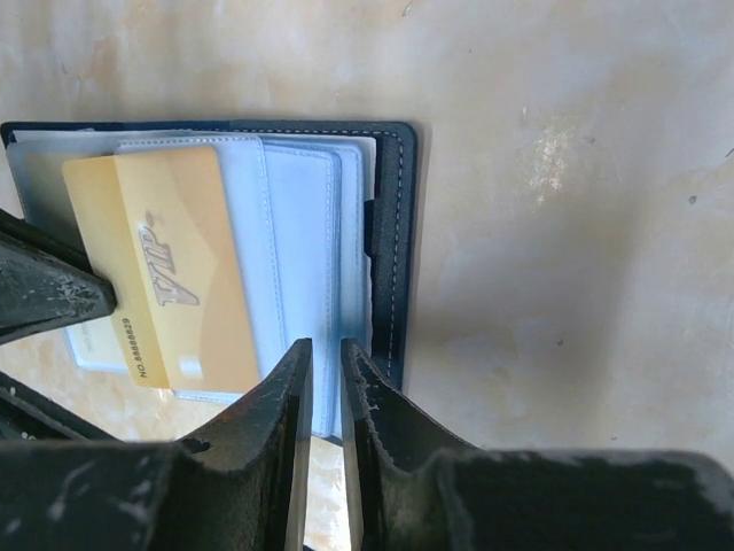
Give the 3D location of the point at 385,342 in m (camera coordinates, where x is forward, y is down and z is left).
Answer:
(0.147, 0.020, -0.005)

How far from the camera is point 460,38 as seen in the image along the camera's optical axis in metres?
0.122

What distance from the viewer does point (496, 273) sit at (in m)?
0.130

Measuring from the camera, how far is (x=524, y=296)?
128 millimetres

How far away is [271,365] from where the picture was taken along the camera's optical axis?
0.534 feet

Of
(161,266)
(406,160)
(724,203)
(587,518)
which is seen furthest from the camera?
(161,266)

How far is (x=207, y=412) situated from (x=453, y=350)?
117 mm

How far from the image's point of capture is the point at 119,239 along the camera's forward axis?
15.8 centimetres

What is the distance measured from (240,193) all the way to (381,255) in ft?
0.149

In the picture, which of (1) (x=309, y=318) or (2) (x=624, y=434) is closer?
(2) (x=624, y=434)

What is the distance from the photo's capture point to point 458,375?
14.2 centimetres

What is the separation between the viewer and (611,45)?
107 mm

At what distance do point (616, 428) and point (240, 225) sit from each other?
0.115m

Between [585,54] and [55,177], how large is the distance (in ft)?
0.551

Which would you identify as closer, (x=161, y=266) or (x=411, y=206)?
(x=411, y=206)

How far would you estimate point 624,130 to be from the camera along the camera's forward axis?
0.109 m

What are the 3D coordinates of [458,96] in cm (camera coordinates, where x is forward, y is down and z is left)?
(12.5, -4.5, -2.3)

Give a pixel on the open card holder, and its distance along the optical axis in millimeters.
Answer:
[403,229], 137 millimeters
